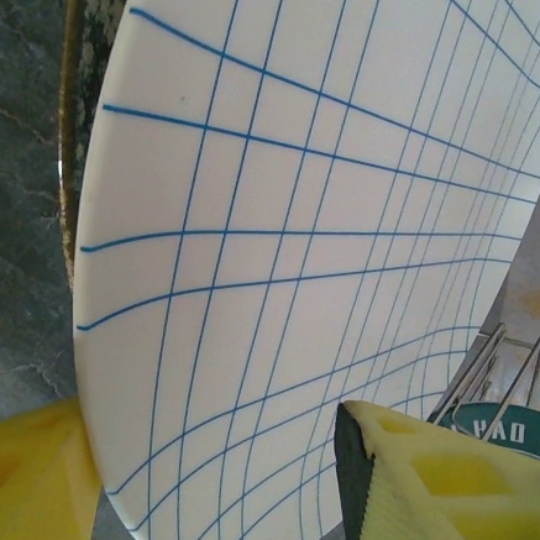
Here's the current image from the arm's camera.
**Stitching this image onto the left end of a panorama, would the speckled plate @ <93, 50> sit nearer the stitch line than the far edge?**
no

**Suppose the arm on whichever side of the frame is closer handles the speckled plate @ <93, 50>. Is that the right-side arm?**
no

